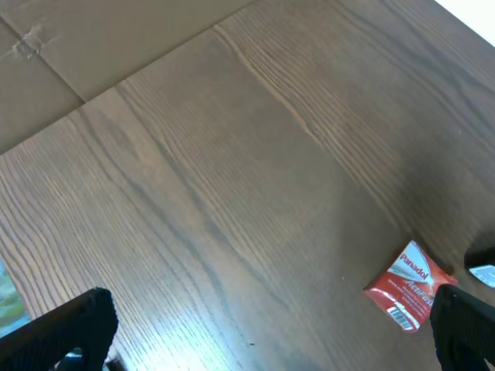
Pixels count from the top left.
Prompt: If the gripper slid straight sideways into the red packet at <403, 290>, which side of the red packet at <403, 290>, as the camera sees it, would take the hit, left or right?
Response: Left.

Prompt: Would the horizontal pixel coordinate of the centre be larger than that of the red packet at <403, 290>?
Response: No.

